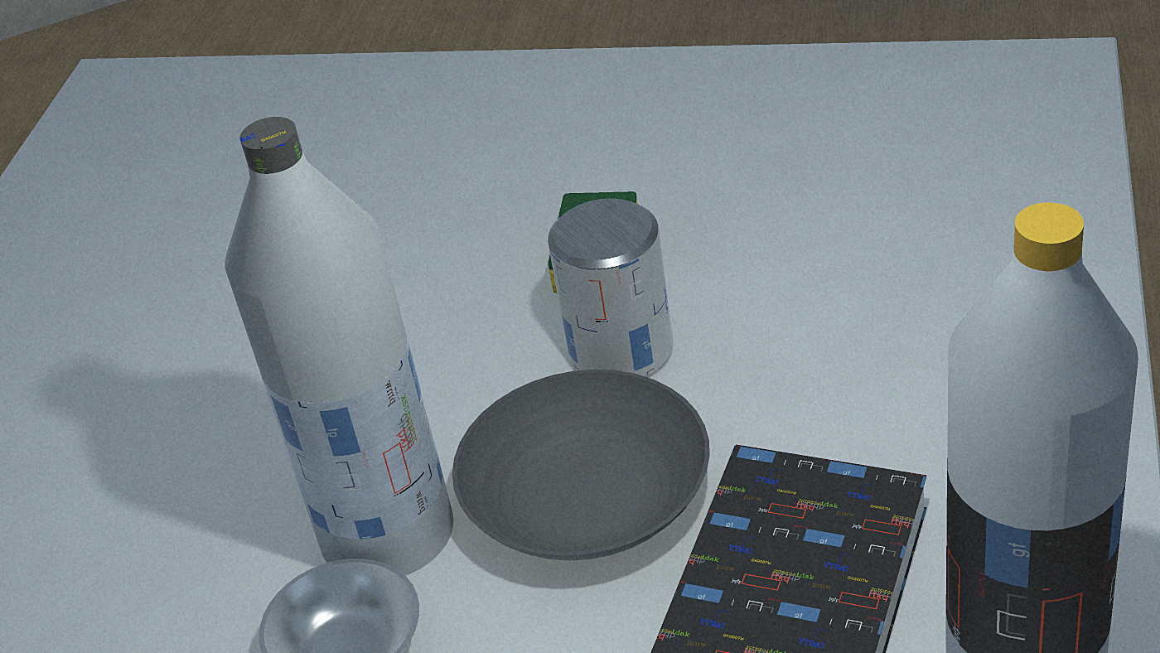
Q1. checking depth order, the bottle near 1037,451 or the can near 611,287 nearer the camera? Reply in plain English.
A1. the bottle

Q2. checking depth order, point 1123,545 or point 1060,359 nearer the camera? Reply in plain English.
A2. point 1060,359

Q3. checking depth order, point 156,615 or point 690,263 nearer the camera? Reply in plain English.
A3. point 156,615

